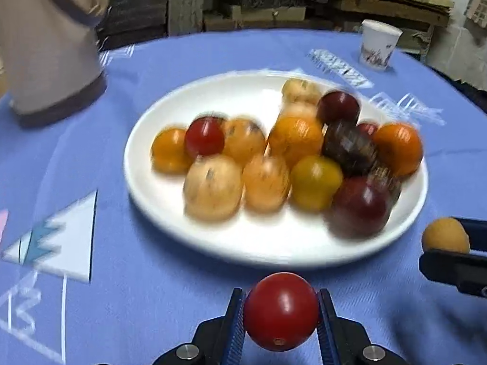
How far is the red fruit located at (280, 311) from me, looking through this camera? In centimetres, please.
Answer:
Estimated at 10 cm.
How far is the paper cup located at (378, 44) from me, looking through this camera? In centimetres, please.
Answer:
Estimated at 42 cm.
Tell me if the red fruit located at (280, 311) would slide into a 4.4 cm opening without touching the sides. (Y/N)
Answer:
Y
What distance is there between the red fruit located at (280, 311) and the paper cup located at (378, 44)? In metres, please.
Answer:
Just about 0.50 m.
